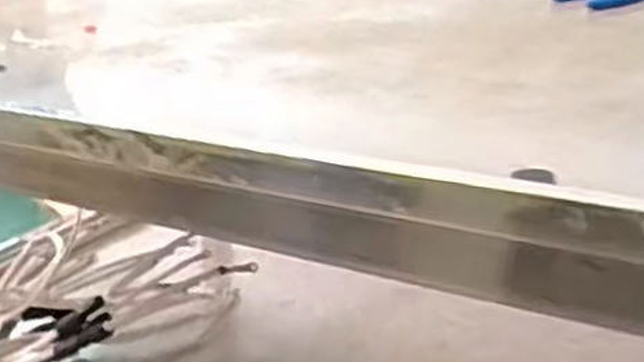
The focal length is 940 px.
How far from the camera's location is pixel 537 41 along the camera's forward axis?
0.821m

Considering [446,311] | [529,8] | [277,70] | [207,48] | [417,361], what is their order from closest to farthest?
[277,70], [207,48], [529,8], [417,361], [446,311]

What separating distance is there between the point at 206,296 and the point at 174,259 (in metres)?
0.065

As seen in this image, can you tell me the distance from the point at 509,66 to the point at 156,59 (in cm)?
31.3

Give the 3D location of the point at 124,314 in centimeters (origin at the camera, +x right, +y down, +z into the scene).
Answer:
(-23.5, 15.9, 113.3)

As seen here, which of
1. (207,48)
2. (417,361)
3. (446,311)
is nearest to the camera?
(207,48)

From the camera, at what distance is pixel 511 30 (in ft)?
2.882

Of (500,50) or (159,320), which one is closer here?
(500,50)

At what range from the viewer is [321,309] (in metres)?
1.248

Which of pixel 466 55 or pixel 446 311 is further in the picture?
pixel 446 311

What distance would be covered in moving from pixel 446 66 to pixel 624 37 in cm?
18.2

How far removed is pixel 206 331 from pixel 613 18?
65.8 centimetres

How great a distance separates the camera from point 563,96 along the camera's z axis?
0.646 m

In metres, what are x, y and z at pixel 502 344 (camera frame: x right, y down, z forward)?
(0.216, 0.197, 1.109)

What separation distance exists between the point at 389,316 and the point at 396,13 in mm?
424

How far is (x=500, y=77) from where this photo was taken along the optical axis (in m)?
0.708

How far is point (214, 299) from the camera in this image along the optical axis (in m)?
1.283

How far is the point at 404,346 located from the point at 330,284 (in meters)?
0.198

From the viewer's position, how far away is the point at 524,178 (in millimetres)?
489

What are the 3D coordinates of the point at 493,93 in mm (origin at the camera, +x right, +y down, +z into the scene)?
(122, -62, 661)

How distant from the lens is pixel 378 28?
0.920 meters

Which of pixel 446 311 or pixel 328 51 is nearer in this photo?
pixel 328 51

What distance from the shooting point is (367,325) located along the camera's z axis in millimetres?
1195
